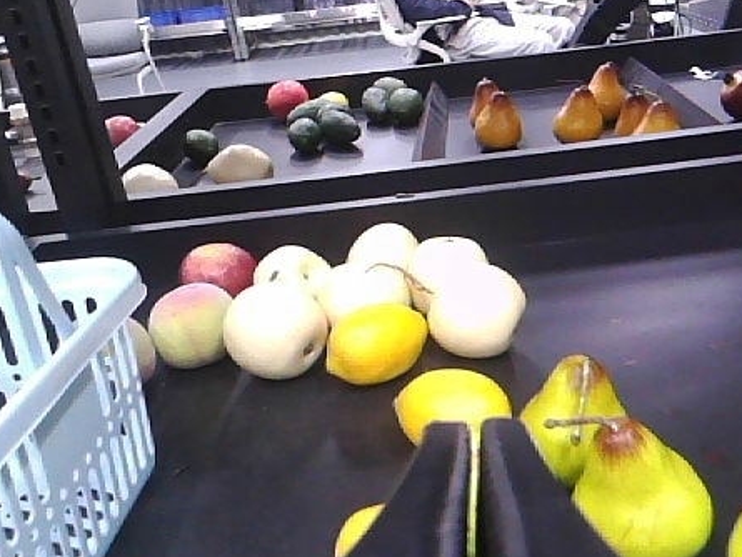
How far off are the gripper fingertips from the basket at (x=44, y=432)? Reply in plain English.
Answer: The straight-line distance between the gripper tips and the basket at (x=44, y=432) is 397mm.
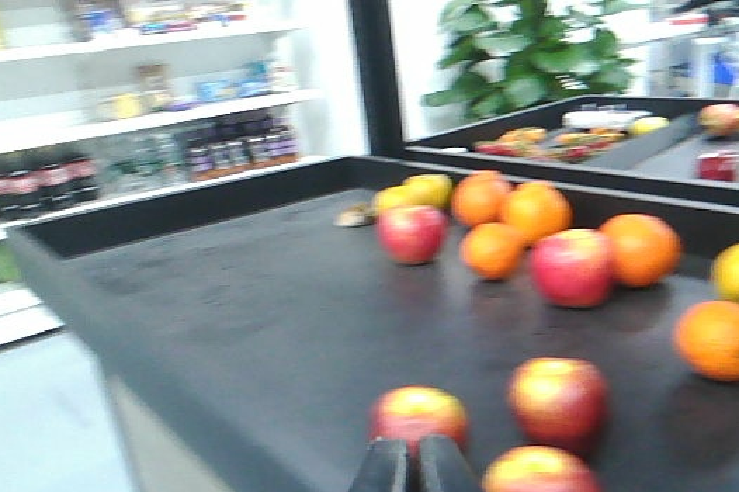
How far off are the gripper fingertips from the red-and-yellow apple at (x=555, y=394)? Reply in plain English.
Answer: The straight-line distance between the gripper tips and the red-and-yellow apple at (x=555, y=394) is 422mm.
